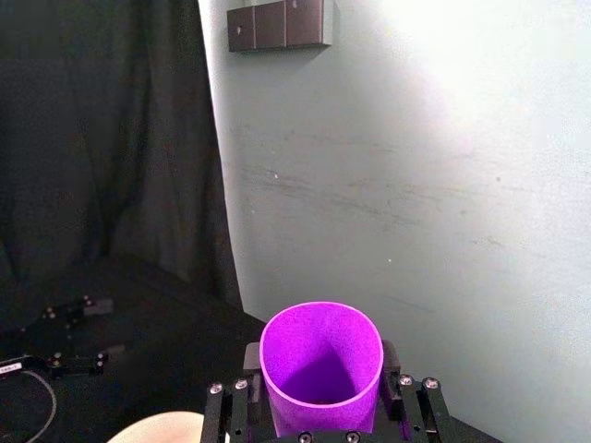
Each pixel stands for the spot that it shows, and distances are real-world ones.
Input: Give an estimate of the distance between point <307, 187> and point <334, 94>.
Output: 0.22 m
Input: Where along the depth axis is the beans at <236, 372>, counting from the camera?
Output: The camera can't see the beans from here.
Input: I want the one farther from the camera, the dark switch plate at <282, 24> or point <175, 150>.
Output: point <175, 150>
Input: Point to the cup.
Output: <320, 365>
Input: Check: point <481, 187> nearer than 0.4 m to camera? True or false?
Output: false
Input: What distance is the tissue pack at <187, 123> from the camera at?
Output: I don't see any tissue pack in this image.
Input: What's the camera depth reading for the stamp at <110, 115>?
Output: I can't find the stamp in this picture.
